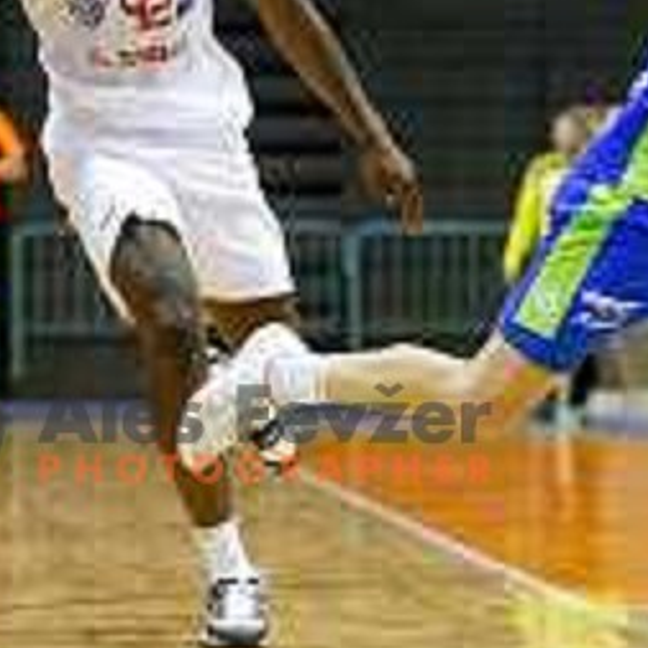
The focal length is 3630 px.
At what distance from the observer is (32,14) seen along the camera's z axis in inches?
365

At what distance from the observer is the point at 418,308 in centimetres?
2513

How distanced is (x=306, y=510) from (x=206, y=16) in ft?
18.3

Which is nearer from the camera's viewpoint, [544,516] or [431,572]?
[431,572]

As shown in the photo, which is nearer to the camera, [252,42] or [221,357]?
[221,357]

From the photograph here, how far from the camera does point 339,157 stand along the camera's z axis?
26.2 m

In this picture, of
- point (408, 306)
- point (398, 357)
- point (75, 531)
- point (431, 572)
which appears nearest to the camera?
point (398, 357)

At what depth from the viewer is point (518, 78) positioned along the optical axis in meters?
26.0

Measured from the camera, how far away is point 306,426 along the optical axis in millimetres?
21326

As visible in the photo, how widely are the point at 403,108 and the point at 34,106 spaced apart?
8.64 feet

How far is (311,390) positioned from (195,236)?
657 mm

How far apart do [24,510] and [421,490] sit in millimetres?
2067

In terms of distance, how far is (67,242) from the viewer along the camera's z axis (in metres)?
25.1

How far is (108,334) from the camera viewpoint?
2516 centimetres

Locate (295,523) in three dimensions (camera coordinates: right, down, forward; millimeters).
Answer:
(-108, 767, 14033)

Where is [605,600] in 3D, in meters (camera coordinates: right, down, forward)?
(0.83, 0.81, 10.68)

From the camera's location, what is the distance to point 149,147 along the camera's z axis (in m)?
9.35

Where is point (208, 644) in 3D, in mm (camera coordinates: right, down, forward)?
(-290, 806, 9213)

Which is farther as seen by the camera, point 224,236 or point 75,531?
point 75,531

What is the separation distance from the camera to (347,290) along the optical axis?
25085 millimetres

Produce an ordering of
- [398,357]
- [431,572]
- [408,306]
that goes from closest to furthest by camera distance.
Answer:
[398,357] < [431,572] < [408,306]

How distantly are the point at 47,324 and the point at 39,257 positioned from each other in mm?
468

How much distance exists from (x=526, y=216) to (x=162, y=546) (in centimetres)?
797
